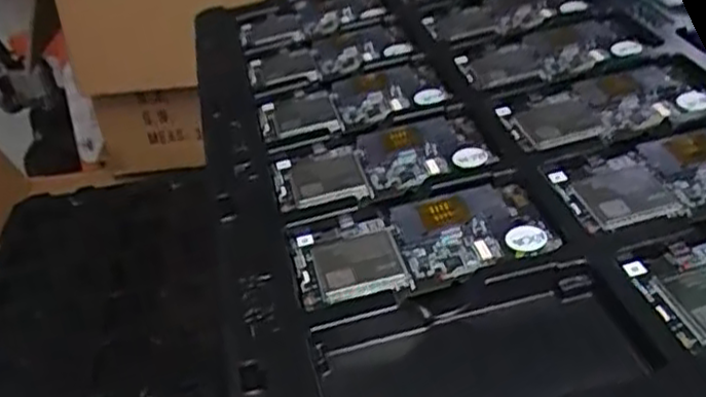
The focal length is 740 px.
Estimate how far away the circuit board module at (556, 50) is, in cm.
52.7
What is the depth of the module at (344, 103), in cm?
51.1
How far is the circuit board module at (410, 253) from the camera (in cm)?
37.5
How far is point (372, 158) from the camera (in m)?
0.439
